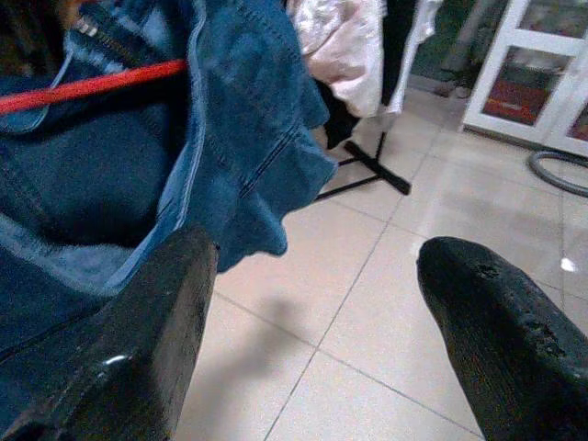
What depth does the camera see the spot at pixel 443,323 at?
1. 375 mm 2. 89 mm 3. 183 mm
2.
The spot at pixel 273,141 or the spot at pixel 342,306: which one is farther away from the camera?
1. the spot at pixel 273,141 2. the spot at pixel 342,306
2.
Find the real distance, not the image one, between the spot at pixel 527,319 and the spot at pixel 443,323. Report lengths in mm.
28 mm.
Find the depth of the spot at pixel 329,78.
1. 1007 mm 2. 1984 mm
1.
